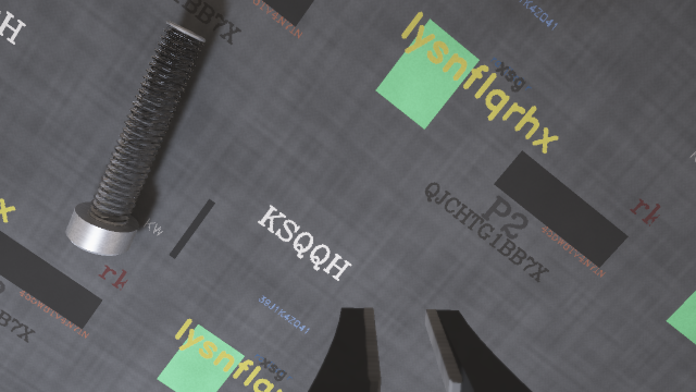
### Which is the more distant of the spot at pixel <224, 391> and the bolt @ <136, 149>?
spot at pixel <224, 391>

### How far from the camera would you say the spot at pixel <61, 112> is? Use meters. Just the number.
0.195

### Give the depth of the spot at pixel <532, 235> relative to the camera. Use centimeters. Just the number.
20.3

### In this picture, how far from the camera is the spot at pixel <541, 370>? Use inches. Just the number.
8.5

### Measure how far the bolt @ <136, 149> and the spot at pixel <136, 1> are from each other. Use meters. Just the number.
0.061

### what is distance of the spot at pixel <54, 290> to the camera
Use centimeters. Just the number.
21.1

